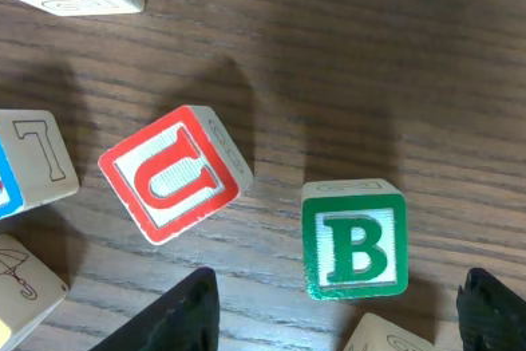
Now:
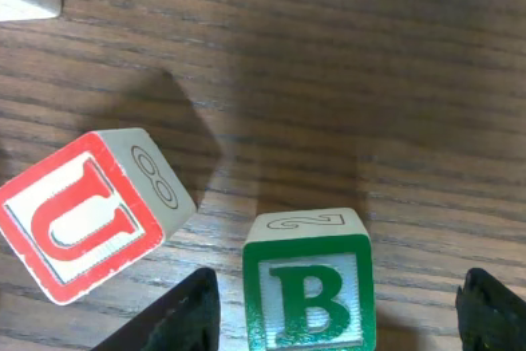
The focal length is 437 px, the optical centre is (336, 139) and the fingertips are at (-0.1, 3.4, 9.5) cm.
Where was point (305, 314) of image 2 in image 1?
[351, 258]
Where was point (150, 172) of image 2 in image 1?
[222, 142]
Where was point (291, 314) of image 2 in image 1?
[340, 257]
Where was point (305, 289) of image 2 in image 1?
[351, 238]
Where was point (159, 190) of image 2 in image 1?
[230, 157]
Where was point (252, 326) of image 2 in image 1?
[308, 266]
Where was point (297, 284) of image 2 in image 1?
[346, 233]
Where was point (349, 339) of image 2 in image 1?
[386, 280]
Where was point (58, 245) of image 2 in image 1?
[154, 197]
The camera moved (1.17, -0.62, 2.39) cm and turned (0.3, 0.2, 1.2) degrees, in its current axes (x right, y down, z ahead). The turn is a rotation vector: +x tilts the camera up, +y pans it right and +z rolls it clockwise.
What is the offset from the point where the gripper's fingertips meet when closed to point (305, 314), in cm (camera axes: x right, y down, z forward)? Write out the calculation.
Match in image 1: (351, 258)
Lens distortion: small
Without the rotation = (351, 258) rotated by (-0.3, -0.2, -1.2) degrees = (352, 260)
Disparity in y = 260 − 314 = -54 px
Pixels from centre = 260 − 139 = 121 px
Depth = (focal length × move down − pixels from centre × move ahead) ÷ disparity = (437 × (-0.62) − 121 × 2.39) ÷ (-54) = (-270.94 − 289.19) ÷ (-54) = -560.13 ÷ (-54) = 10.4 cm
Right of the camera = (x − centre x) × depth ÷ focal length = (305 − 336) × 10.4 ÷ 437 = -0.7 cm
Down from the camera = (y − centre y) × depth ÷ focal length = (314 − 139) × 10.4 ÷ 437 = 4.2 cm
Offset = (right, down, depth) − fingertips = (-0.7, 4.2, 10.4) − (-0.1, 3.4, 9.5) = (-0.6, 0.8, 0.9) cm
Between the fingers? maybe
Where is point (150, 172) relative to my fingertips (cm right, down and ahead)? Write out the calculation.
Match in image 1: (222, 142)
Lens distortion: small
Without the rotation = (222, 142) rotated by (-0.3, -0.2, -1.2) degrees = (220, 147)
Disparity in x = 220 − 150 = 70 px
Pixels from centre = 220 − 336 = -116 px
Depth = (focal length × move right − pixels from centre × move ahead) ÷ disparity = (437 × 1.17 − (-116) × 2.39) ÷ 70 = (511.29 − (-277.24)) ÷ 70 = 788.53 ÷ 70 = 11.3 cm
Right of the camera = (x − centre x) × depth ÷ focal length = (150 − 336) × 11.3 ÷ 437 = -4.8 cm
Down from the camera = (y − centre y) × depth ÷ focal length = (172 − 139) × 11.3 ÷ 437 = 0.9 cm
Offset = (right, down, depth) − fingertips = (-4.8, 0.9, 11.3) − (-0.1, 3.4, 9.5) = (-4.7, -2.5, 1.8) cm
Between the fingers? no
